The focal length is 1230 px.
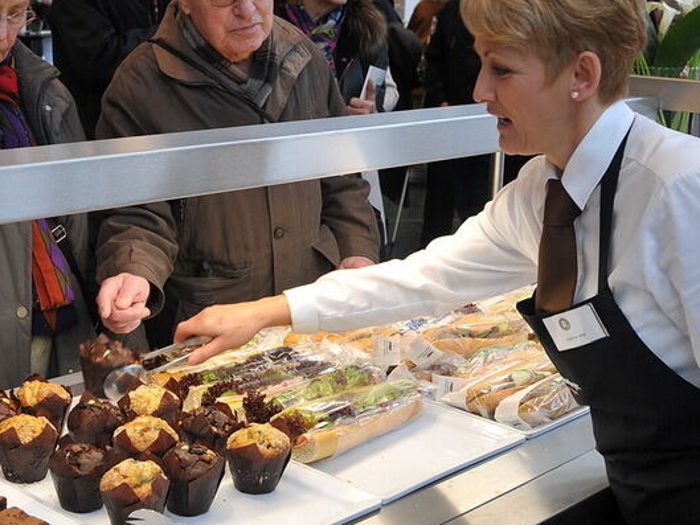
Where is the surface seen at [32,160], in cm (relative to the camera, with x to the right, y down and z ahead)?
(-33, -11, 128)

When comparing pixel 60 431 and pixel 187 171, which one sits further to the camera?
pixel 60 431

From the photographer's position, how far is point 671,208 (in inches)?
63.0

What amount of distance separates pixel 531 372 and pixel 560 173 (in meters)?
0.54

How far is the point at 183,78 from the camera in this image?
272 centimetres

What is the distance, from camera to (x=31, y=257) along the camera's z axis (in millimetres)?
2528

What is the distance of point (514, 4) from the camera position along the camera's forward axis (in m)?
1.64

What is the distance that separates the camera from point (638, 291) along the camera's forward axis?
167cm

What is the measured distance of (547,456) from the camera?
202cm

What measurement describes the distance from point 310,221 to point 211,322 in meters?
0.85

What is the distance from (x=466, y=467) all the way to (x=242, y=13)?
1227 millimetres

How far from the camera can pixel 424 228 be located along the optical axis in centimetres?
599

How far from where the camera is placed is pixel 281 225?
277 centimetres

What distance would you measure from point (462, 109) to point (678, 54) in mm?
1197

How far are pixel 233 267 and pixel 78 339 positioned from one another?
0.37m

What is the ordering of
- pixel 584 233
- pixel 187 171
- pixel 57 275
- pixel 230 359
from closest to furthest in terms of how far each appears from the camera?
pixel 187 171
pixel 584 233
pixel 230 359
pixel 57 275

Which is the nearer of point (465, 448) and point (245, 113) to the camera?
point (465, 448)

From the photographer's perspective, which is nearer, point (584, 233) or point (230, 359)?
point (584, 233)

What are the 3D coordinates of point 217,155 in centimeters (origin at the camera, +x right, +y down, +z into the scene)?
(-16, -13, 150)

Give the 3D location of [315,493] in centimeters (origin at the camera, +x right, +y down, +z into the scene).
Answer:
(-5, 33, 175)

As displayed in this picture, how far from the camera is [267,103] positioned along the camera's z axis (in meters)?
2.78

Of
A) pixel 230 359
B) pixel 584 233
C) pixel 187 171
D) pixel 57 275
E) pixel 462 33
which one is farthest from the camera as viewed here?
pixel 462 33

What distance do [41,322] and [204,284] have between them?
0.37 meters
